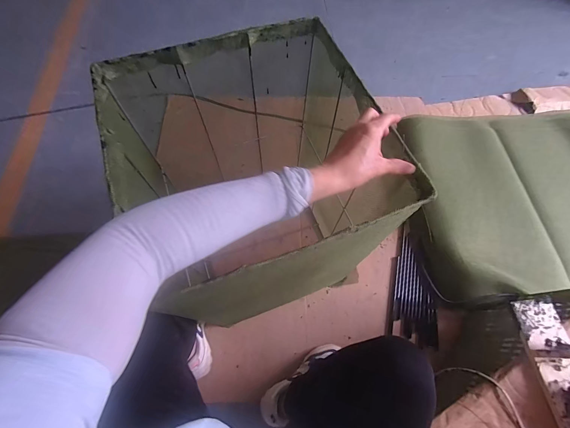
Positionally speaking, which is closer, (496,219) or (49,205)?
(496,219)

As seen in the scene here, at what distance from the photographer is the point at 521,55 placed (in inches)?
52.83

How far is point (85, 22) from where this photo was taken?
1.255 metres

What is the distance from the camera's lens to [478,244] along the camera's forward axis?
85.8 centimetres

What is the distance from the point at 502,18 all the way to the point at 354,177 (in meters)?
1.880

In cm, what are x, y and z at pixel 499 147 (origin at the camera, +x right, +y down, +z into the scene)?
(77.3, -24.0, 98.8)

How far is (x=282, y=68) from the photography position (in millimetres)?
585

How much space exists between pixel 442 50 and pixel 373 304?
130.8 cm

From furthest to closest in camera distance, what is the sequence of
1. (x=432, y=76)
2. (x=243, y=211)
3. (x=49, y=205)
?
(x=432, y=76) → (x=49, y=205) → (x=243, y=211)

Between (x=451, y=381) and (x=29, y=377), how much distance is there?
883 mm

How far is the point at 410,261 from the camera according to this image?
899mm

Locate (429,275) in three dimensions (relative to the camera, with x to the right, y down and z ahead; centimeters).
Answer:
(45.9, 19.5, 87.2)

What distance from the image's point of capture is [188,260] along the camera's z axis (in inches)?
10.69

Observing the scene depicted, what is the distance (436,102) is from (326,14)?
2.357ft

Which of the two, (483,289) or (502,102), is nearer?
(483,289)

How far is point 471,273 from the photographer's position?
812 mm

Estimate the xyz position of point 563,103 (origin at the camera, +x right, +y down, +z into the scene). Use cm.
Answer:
(118.1, -46.7, 116.5)

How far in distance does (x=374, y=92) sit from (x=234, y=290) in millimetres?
1166

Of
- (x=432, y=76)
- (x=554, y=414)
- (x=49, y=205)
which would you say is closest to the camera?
(x=554, y=414)

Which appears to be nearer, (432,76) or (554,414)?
(554,414)

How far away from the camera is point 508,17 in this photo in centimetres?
149.0

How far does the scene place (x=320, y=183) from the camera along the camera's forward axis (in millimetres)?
309

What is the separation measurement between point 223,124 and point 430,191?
49.3 cm
